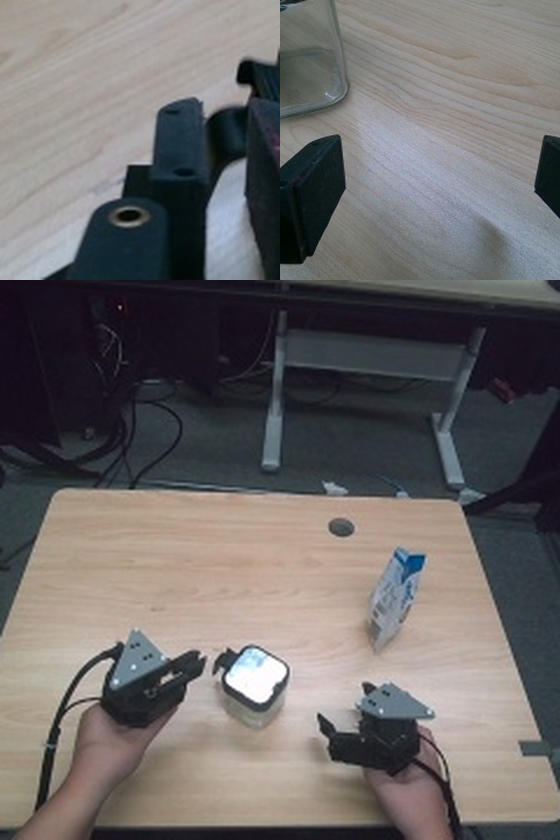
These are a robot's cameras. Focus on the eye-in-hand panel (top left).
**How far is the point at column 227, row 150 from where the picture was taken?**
13.4 cm.

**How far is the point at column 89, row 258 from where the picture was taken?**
6.5 cm.

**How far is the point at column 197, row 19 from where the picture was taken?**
31.1 cm.

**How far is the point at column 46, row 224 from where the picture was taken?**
21.0 cm.

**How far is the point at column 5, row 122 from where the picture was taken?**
24.9 cm.

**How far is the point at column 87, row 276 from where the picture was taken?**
6.2 cm.

